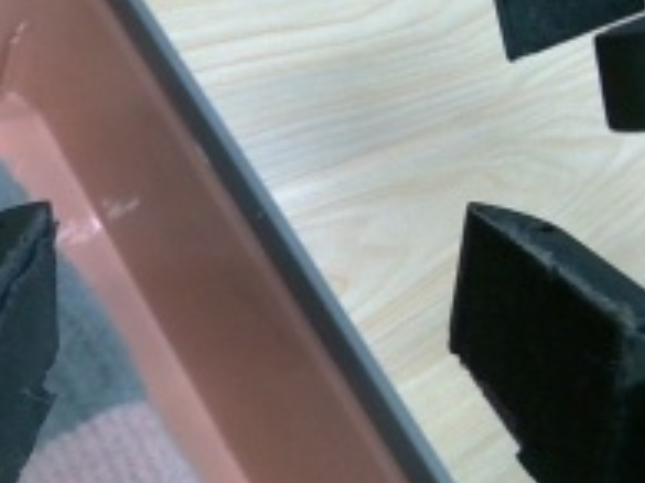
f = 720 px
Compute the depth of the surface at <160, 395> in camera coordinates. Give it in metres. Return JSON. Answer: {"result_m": 0.255}
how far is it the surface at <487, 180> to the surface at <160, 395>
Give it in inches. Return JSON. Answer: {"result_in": 8.7}
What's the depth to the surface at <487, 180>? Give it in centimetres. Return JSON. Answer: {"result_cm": 39.9}
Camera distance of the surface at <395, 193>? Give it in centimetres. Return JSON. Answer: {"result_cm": 36.3}
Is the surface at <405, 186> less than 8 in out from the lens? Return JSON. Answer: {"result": false}
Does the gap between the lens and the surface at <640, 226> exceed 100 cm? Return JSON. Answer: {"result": false}
